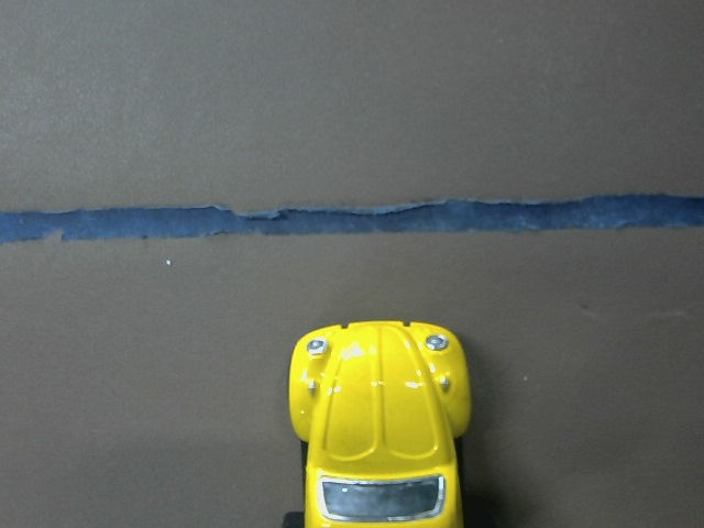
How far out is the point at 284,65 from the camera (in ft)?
0.490

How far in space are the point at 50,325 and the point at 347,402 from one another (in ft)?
0.331

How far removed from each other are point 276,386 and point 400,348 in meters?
0.047

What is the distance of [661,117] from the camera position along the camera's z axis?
141 mm

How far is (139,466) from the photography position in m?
0.157

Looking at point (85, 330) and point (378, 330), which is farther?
point (85, 330)

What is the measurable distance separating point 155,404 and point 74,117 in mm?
91

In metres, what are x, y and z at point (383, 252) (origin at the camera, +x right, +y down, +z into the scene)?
(0.009, -0.004, 0.149)

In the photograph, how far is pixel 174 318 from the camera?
0.154 meters

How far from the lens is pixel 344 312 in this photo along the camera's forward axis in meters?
0.150

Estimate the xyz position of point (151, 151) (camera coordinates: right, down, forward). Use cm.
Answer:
(-6.0, -3.5, 15.3)

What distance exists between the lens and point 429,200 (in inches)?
5.78

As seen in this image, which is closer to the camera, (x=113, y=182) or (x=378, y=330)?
(x=378, y=330)

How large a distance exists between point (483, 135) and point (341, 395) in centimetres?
8.2

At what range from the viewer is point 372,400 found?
118 mm

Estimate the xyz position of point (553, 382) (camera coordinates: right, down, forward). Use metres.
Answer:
(0.057, 0.033, 0.146)

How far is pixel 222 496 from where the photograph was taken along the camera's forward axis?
155mm

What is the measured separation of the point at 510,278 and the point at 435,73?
6.2 centimetres

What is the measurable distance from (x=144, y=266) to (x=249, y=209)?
36 millimetres

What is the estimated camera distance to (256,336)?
0.500 feet
